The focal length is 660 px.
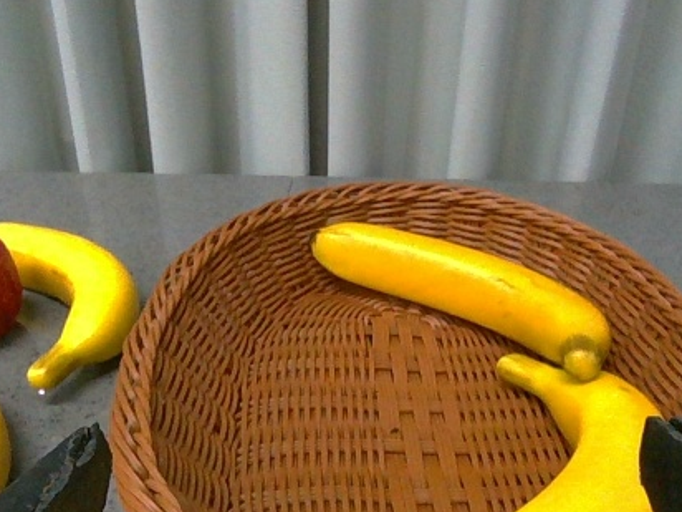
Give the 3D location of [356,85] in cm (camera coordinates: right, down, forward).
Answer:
(1.4, -15.6, 61.4)

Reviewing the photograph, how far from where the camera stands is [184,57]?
607mm

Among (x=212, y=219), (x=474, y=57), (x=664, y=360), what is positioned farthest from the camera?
(x=474, y=57)

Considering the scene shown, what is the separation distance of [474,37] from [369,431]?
41.2cm

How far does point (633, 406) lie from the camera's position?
0.281m

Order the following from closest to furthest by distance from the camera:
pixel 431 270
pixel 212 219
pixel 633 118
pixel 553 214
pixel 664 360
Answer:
pixel 664 360 < pixel 431 270 < pixel 553 214 < pixel 212 219 < pixel 633 118

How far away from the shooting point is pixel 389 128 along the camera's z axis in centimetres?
65.8

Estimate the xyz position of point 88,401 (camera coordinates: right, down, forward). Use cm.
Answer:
(-13.3, 7.7, 33.6)

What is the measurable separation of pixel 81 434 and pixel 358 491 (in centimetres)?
20.7

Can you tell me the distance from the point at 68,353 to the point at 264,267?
12.1 centimetres

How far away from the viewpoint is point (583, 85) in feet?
2.038

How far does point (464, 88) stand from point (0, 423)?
488 mm

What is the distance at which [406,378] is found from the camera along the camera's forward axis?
1.141 ft

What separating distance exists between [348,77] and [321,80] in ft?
0.092

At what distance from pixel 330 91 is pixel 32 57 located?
29.1cm

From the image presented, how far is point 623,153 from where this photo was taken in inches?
26.40

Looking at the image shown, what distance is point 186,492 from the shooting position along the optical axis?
246 millimetres

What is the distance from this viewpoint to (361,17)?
587 mm

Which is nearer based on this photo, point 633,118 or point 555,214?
point 555,214

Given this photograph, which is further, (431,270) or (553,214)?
(553,214)

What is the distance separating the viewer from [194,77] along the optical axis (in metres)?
0.620

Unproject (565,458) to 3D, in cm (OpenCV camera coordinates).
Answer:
(10.2, 9.2, 30.0)

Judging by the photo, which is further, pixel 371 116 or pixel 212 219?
pixel 371 116
